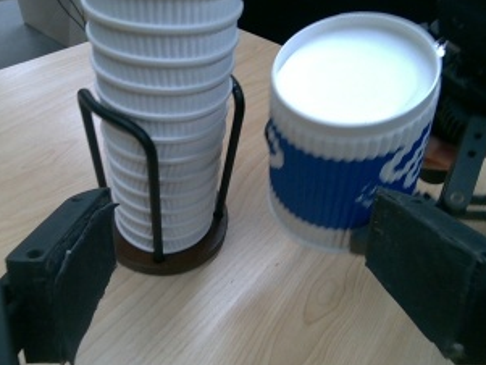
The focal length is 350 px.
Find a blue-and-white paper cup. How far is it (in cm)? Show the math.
Location: (356, 67)
Endpoints: (268, 125), (426, 138)
Apparent size = √((426 − 268)² + (138 − 125)²) = 159 px
Real size ≈ 5.9 cm
Distance = focal length × real size ÷ apparent size = 350 × 5.9 ÷ 159 = 13.0 cm
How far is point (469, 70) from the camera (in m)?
0.163
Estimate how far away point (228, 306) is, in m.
0.249
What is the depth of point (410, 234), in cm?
7.9
